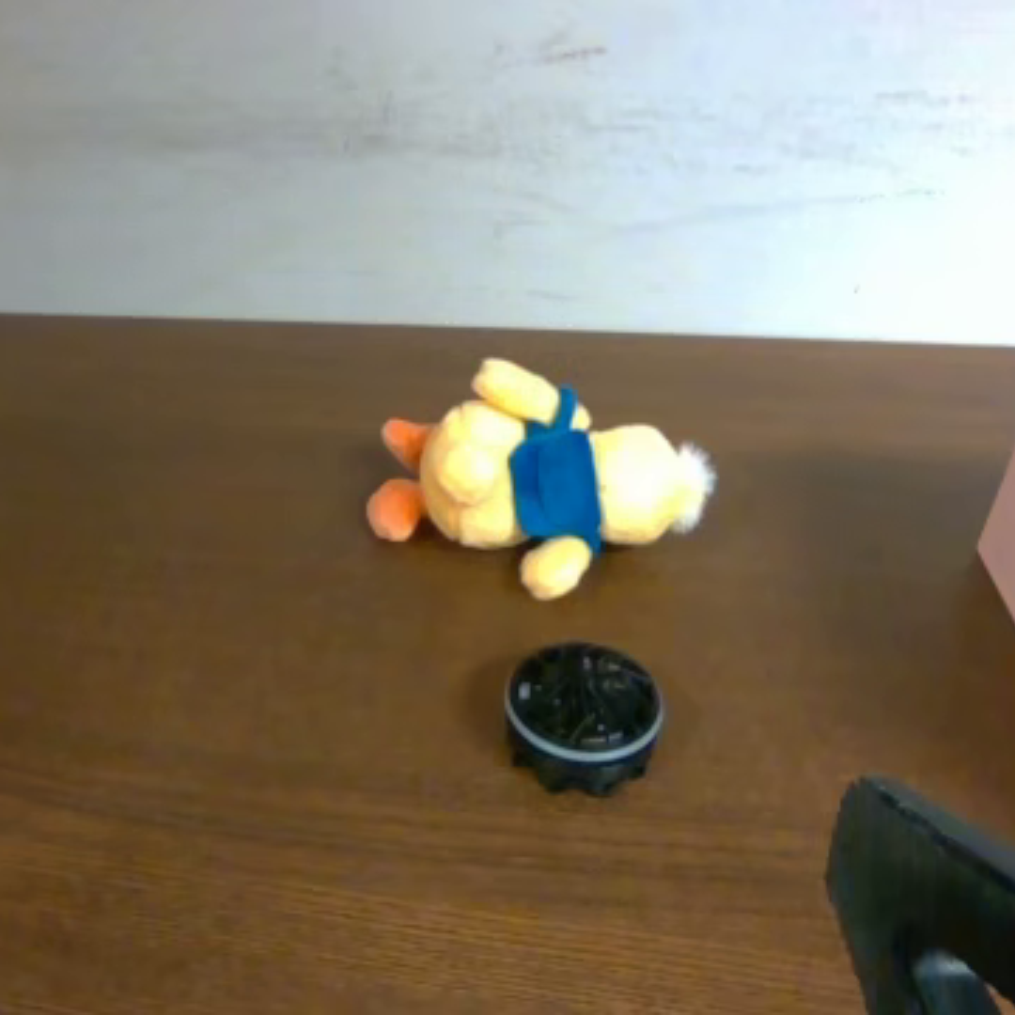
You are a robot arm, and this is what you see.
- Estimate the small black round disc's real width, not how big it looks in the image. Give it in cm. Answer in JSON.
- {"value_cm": 4.9}
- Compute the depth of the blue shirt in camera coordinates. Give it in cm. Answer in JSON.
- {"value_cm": 37.3}
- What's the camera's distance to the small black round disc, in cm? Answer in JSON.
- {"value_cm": 30.5}
